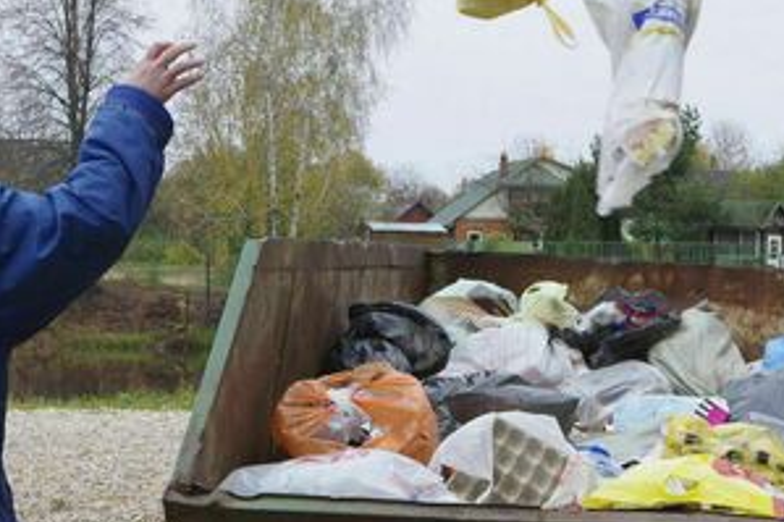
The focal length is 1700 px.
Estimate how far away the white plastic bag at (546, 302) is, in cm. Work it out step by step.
Opposite edges: (514, 311), (579, 312)
Physical size ≈ 22.5 cm
Size in the image = √((579 - 514)² + (312 - 311)²) = 65 px
Distance from the camera = focal length × physical size / size in the image = 1700 × 22.5 / 65 = 588.5 cm
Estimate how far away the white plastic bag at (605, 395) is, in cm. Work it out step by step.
Opposite edges: (577, 427), (668, 378)
Physical size ≈ 33.2 cm
Size in the image = √((668 - 577)² + (427 - 378)²) = 103 px
Distance from the camera = focal length × physical size / size in the image = 1700 × 33.2 / 103 = 548.0 cm
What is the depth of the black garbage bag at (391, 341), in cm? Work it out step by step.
Opposite edges: (336, 336), (452, 351)
Physical size ≈ 35.9 cm
Size in the image = √((452 - 336)² + (351 - 336)²) = 117 px
Distance from the camera = focal length × physical size / size in the image = 1700 × 35.9 / 117 = 521.6 cm
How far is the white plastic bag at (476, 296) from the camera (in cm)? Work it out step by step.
Opposite edges: (434, 291), (514, 310)
Physical size ≈ 30.2 cm
Size in the image = √((514 - 434)² + (310 - 291)²) = 82 px
Distance from the camera = focal length × physical size / size in the image = 1700 × 30.2 / 82 = 626.1 cm
